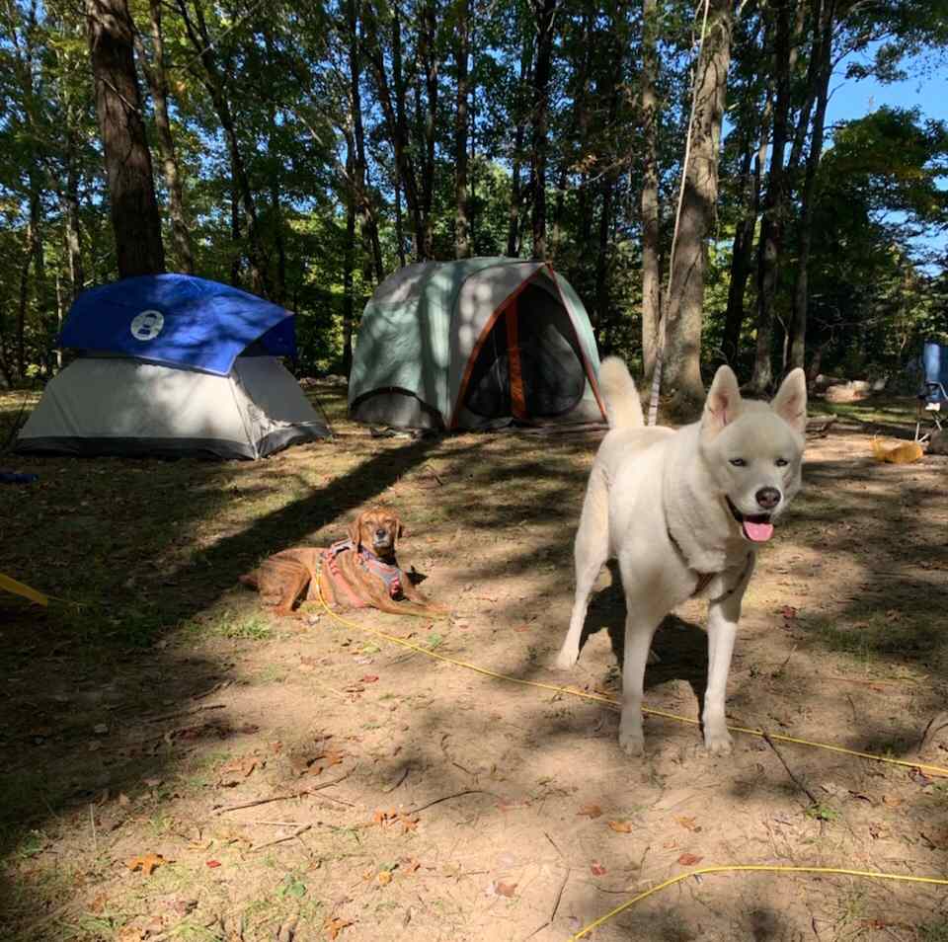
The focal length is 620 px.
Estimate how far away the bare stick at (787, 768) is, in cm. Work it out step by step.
Edges: (762, 734), (816, 806)
Physical size ≈ 37.3 cm
Apparent size = √((816 - 762)² + (806 - 734)²) = 90 px
Depth = focal length · physical size / apparent size = 620 · 37.3 / 90 = 257.0 cm
